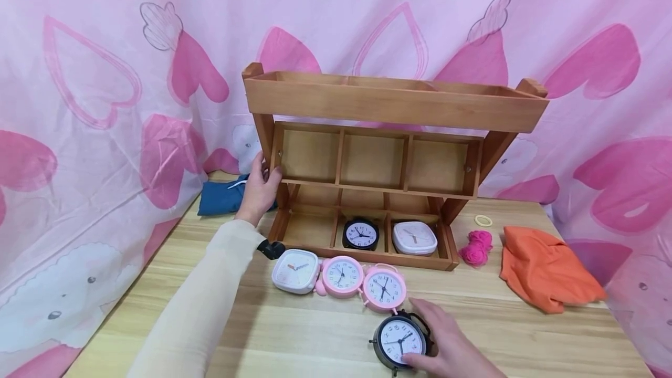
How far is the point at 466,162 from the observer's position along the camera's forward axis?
496mm

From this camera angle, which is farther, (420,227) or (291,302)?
(420,227)

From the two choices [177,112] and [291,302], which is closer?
[291,302]

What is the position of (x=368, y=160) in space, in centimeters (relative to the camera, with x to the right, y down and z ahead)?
(7.1, -6.4, 51.1)

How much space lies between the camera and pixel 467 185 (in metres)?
0.49

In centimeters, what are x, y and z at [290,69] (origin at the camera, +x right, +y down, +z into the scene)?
(-9.3, -27.6, 51.1)

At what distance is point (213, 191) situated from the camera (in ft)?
2.10

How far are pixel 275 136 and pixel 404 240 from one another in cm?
38.1

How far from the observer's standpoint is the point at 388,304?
47.5 cm

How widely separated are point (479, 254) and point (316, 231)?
0.38m

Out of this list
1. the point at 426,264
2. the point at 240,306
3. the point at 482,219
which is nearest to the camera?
the point at 240,306

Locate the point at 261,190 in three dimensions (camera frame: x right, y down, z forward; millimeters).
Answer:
(-133, 5, 444)

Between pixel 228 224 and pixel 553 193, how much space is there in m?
0.86

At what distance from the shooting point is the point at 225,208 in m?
0.64

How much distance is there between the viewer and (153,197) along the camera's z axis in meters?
0.54

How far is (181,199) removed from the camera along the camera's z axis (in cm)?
61.9

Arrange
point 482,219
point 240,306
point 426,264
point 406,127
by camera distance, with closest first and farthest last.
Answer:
point 240,306 < point 426,264 < point 406,127 < point 482,219

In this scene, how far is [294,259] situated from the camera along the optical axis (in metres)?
0.53

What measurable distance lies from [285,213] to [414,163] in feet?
1.10

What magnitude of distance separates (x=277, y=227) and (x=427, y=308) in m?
0.36

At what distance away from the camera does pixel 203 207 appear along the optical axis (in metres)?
0.62

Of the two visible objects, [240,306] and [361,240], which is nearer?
[240,306]

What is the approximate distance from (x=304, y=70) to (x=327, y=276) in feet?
1.58
